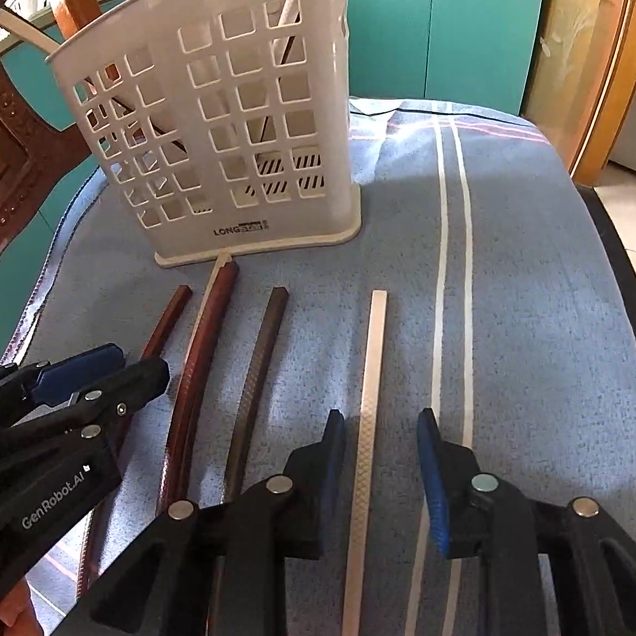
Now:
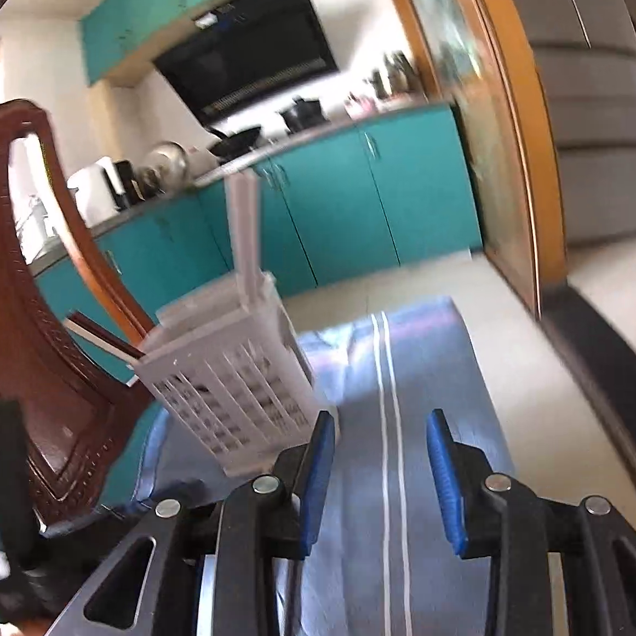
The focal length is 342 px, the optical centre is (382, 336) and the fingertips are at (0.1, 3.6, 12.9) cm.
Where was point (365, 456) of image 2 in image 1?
[403, 274]
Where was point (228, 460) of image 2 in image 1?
[164, 240]
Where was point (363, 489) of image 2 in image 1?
[398, 329]
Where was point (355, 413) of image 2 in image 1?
[392, 200]
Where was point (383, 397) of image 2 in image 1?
[444, 186]
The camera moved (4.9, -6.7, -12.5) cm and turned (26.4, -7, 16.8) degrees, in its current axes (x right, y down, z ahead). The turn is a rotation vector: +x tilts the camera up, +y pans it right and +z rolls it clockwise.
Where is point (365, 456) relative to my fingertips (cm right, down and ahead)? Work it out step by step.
In image 1: (403, 274)
Lens distortion: small
Corrected for the turn = (403, 274) rotated by (-26.4, 7, -16.8) degrees = (451, 423)
Shift in x = 451 − 365 = 86 px
Pixels from centre = 451 − 382 = 69 px
Depth = (focal length × move right − pixels from centre × move ahead) ÷ shift = (342 × 4.9 − 69 × (-12.5)) ÷ 86 = (1675.8 − (-862.5)) ÷ 86 = 2538.3 ÷ 86 = 29.5 cm
Right of the camera ≈ -1.6 cm
Down from the camera ≈ 10.9 cm
Offset = (right, down, depth) − fingertips = (-1.6, 10.9, 29.5) − (0.1, 3.6, 12.9) = (-1.7, 7.3, 16.6) cm
Between the fingers? no
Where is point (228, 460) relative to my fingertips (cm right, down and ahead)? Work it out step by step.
In image 1: (164, 240)
Lens distortion: too large to triangulate
Depth ≈ 31.0 cm
Right of the camera ≈ -16.0 cm
Down from the camera ≈ 12.9 cm
Offset = (right, down, depth) − fingertips = (-16.0, 12.9, 31.0) − (0.1, 3.6, 12.9) = (-16.1, 9.3, 18.1) cm
Between the fingers? no
